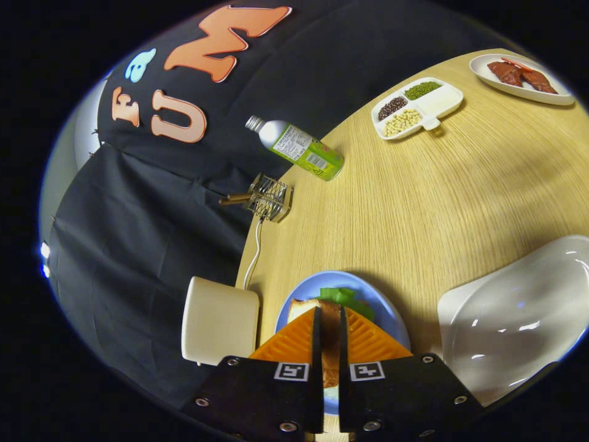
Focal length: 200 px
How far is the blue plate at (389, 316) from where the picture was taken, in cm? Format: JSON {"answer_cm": 12.8}
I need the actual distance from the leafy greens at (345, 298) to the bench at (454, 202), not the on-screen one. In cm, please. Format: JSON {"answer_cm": 14.4}
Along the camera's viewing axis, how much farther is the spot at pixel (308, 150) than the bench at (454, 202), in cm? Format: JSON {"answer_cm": 18.5}
